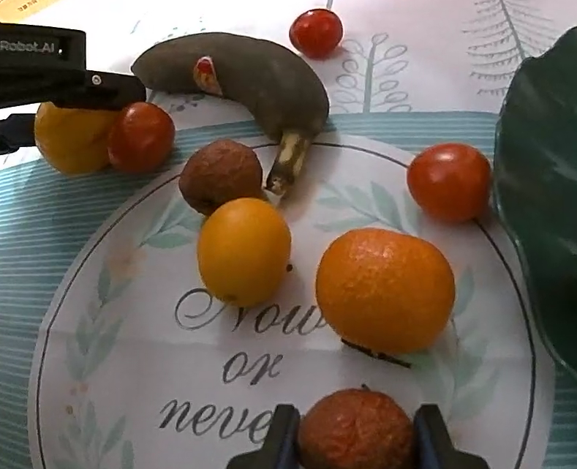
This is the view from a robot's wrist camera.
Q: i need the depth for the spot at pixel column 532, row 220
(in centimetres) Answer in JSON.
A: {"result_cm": 12.1}
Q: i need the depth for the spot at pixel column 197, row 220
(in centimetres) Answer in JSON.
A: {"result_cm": 18.7}
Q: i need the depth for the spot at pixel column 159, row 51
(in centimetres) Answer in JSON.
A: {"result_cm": 23.4}
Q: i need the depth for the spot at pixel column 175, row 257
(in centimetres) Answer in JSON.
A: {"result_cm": 17.9}
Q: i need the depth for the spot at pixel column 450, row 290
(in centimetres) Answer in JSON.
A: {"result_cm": 11.4}
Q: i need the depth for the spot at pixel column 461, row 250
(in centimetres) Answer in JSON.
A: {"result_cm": 14.7}
